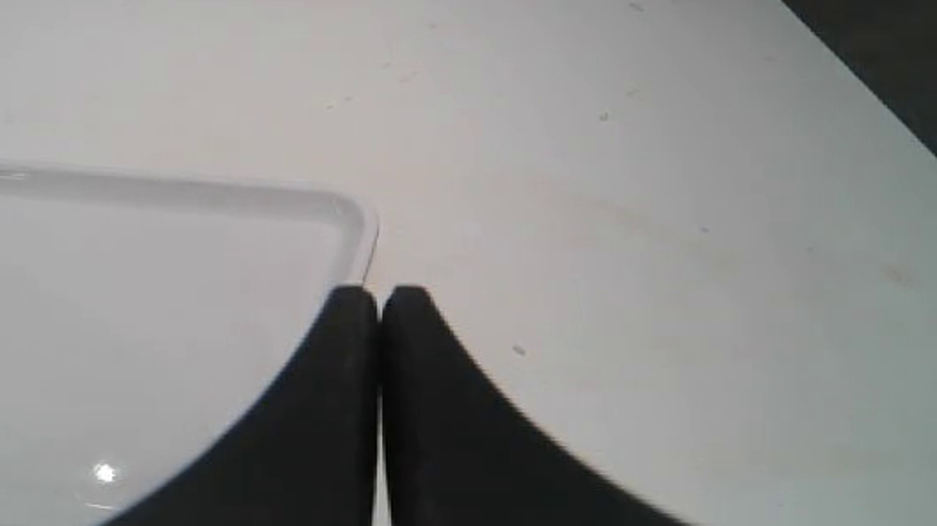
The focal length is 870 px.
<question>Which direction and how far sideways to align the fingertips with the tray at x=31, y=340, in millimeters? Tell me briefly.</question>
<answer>Approximately 139 mm left.</answer>
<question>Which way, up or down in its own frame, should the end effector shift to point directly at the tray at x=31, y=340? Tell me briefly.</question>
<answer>It's down in the gripper's frame.</answer>
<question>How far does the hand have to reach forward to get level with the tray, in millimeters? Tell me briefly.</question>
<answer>Roughly 219 mm.</answer>
